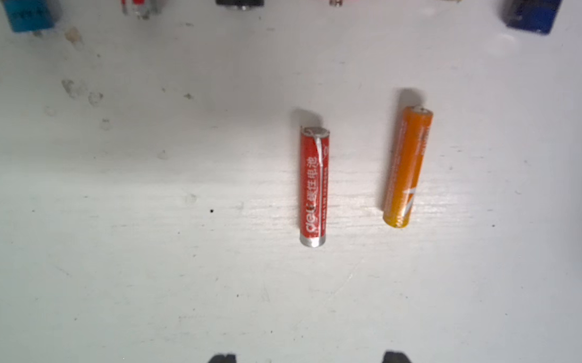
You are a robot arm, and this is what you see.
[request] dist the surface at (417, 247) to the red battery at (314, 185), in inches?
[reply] Somewhere around 2.3 in.
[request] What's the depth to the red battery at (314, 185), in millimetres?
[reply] That's 126 mm.
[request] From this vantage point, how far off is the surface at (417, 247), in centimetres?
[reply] It's roughly 15.3 cm from the lens.
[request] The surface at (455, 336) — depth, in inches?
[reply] 7.0 in.
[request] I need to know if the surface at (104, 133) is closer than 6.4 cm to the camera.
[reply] No
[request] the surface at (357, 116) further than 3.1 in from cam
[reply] Yes
